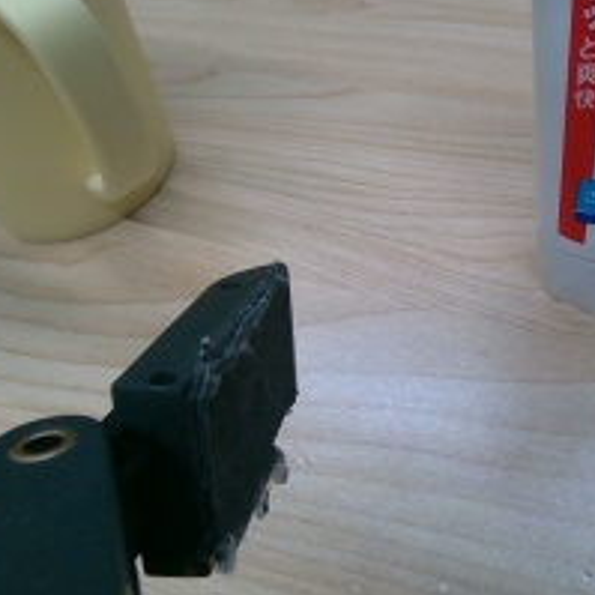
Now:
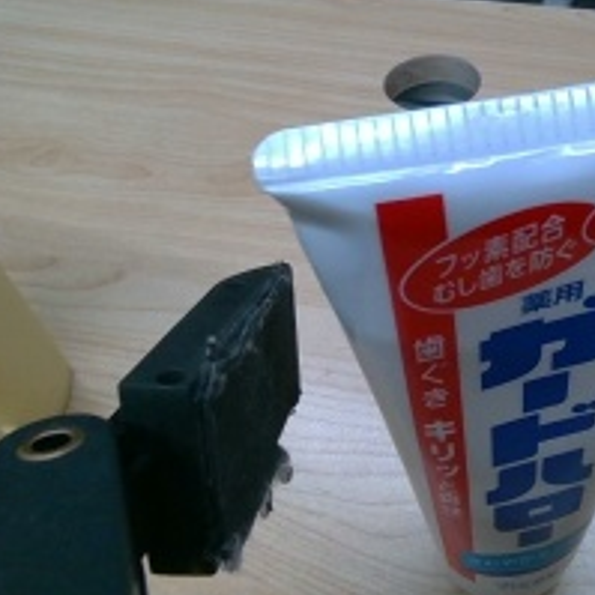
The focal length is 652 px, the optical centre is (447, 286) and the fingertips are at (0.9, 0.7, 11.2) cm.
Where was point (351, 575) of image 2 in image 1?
[449, 289]
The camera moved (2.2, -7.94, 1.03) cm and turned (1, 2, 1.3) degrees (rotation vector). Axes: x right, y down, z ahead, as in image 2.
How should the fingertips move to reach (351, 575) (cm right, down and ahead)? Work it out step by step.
Same point in image 1: (449, 289)
Lens distortion: small
Without the rotation = (449, 289) rotated by (-1, -2, -1.3) degrees = (426, 301)
Shift in y = 301 - 575 = -274 px
Pixels from centre = 301 - 286 = 15 px
Depth = (focal length * move down - pixels from centre * move ahead) / shift = (652 * (-7.94) - 15 * 1.03) / (-274) = (-5176.88 - 15.45) / (-274) = -5192.33 / (-274) = 19.0 cm
Right of the camera = (x - centre x) * depth / focal length = (351 - 447) * 19.0 / 652 = -2.8 cm
Down from the camera = (y - centre y) * depth / focal length = (575 - 286) * 19.0 / 652 = 8.4 cm
Offset = (right, down, depth) - fingertips = (-2.8, 8.4, 19.0) - (0.9, 0.7, 11.2) = (-3.7, 7.7, 7.8) cm
Between the fingers? no
